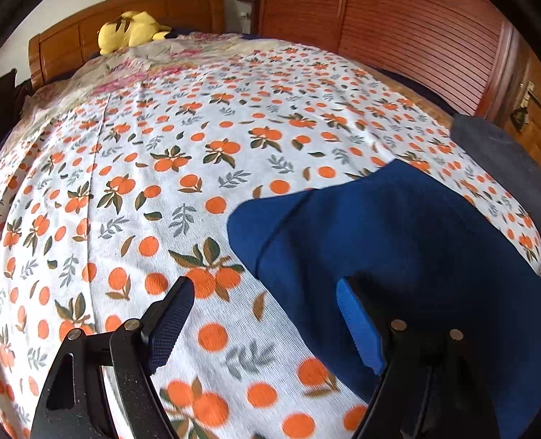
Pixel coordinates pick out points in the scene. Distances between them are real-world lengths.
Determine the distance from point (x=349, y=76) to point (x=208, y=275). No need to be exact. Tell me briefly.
It comes to 547 millimeters.
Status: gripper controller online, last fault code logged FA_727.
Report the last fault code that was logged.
The last fault code logged was FA_727.
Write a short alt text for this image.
Black gripper fingers near a dark blue cloth on a fruit-patterned bedsheet.
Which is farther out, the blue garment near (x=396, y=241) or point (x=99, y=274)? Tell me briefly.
Point (x=99, y=274) sits farther back.
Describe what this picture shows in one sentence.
A piece of navy blue fabric lies on a bed covered with a white sheet printed with orange fruit and green leaves, with black gripper fingers reaching in from the bottom of the frame.
